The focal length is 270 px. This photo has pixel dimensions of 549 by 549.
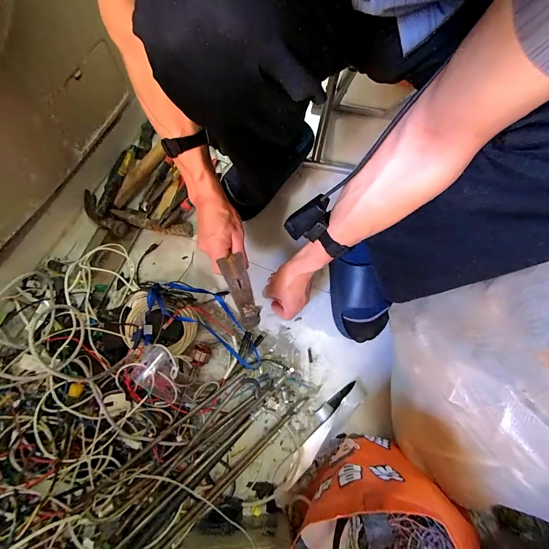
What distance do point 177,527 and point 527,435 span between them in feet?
1.54

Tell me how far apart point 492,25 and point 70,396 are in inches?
25.86

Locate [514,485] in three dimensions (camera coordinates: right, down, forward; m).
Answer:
(0.289, 0.253, 0.322)

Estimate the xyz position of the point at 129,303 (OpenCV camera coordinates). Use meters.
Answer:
(-0.266, 0.053, 0.493)

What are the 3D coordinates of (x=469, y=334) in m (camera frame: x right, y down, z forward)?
(0.230, 0.071, 0.317)

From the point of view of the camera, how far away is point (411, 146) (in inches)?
10.09

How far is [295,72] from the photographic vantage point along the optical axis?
0.682 feet

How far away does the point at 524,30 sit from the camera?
0.520ft

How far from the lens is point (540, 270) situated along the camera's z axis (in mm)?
242

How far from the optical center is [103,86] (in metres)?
0.51

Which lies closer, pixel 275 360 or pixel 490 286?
pixel 490 286

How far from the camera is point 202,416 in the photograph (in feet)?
1.54

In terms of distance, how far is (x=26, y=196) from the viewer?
0.46 meters

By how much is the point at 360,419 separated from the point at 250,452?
20.4 cm

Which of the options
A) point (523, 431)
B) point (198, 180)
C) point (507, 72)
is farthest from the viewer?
point (198, 180)

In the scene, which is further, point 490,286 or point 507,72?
point 490,286

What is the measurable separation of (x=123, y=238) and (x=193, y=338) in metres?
0.27

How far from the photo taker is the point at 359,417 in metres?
0.49

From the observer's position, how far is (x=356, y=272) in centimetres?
49.6

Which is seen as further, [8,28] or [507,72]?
[8,28]

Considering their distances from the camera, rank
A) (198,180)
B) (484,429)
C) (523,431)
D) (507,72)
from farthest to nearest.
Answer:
(198,180) → (484,429) → (523,431) → (507,72)

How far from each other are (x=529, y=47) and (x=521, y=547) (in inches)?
24.78

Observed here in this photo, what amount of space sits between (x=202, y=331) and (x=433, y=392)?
39.9cm
